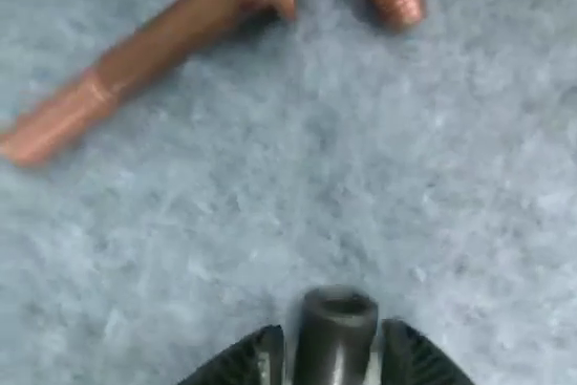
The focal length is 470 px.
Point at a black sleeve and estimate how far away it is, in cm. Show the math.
Position in the image: (334, 362)
Endpoints: (295, 358), (367, 368)
Apparent size = √((367 - 295)² + (368 - 358)²) = 73 px
True size ≈ 1.7 cm
Distance = focal length × true size / apparent size = 470 × 1.7 / 73 = 10.9 cm
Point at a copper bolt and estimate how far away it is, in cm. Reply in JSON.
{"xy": [136, 59], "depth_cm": 8.8}
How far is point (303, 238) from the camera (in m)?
0.107
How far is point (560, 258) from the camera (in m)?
0.108
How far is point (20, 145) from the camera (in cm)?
9.5
